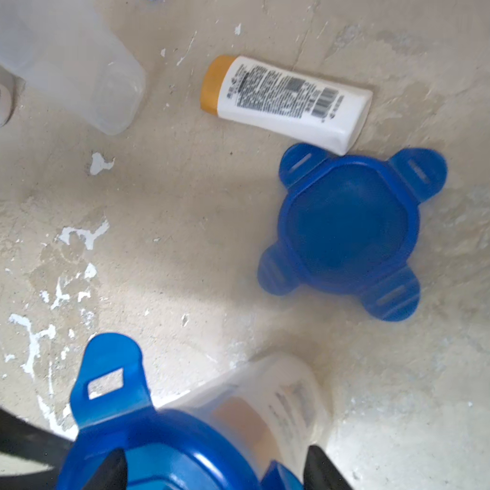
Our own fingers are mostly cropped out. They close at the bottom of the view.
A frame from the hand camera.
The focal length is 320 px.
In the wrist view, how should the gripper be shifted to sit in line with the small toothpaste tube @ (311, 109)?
6.1 centimetres right, 8.9 centimetres up
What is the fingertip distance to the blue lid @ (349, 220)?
roughly 17.1 centimetres
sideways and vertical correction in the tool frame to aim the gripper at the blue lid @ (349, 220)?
8.8 centimetres right, 2.8 centimetres up
